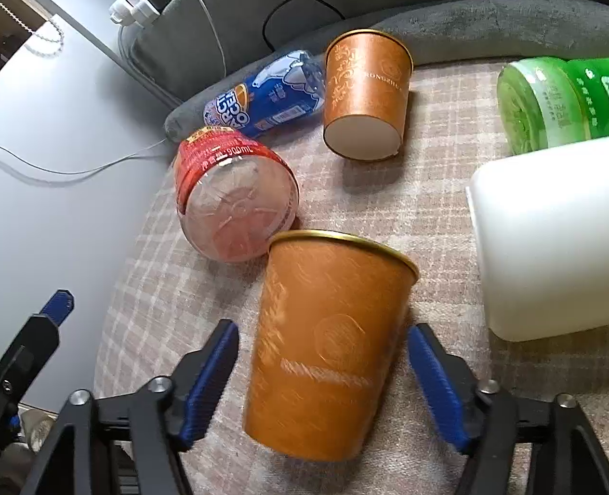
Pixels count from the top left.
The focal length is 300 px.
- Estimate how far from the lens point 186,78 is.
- 39.4 centimeters
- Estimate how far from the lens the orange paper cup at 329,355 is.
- 10.0 centimeters
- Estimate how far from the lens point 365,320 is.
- 10.2 centimeters
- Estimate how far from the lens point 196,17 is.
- 27.6 centimeters
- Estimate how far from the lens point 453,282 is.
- 13.6 centimeters
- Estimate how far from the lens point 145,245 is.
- 36.8 centimeters
